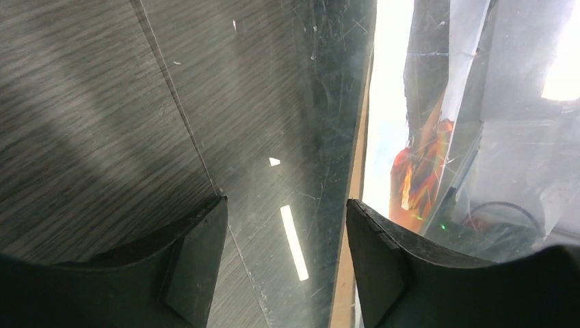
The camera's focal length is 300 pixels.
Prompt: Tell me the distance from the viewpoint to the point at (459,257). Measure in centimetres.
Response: approx. 7.2 cm

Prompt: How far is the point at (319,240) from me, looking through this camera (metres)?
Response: approx. 0.237 m

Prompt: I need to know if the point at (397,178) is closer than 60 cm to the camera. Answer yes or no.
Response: yes

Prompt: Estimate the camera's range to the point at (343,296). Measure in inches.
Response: approx. 10.8 in

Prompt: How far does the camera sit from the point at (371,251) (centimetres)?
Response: approx. 10.0 cm

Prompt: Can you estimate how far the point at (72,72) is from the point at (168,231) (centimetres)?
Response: approx. 5.8 cm

